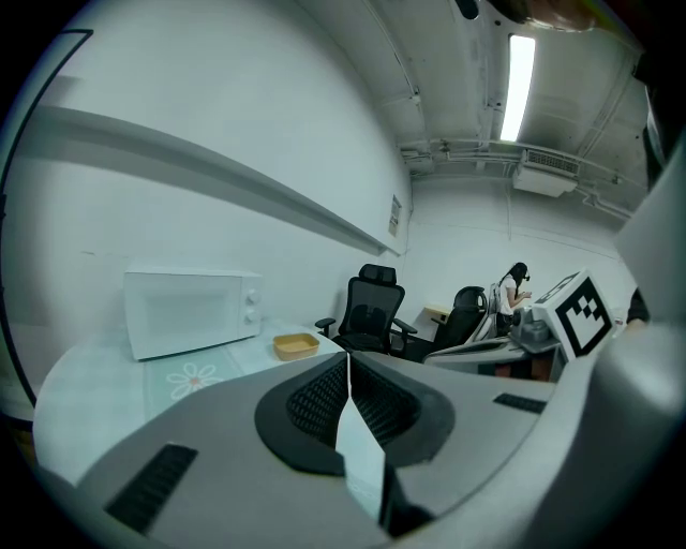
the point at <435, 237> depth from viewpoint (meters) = 2.6
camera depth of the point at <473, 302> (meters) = 0.9
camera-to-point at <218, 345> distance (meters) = 0.5
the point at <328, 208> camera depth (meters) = 1.1
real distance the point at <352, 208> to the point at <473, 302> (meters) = 1.2
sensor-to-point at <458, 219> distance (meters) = 2.4
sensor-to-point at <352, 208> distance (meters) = 1.4
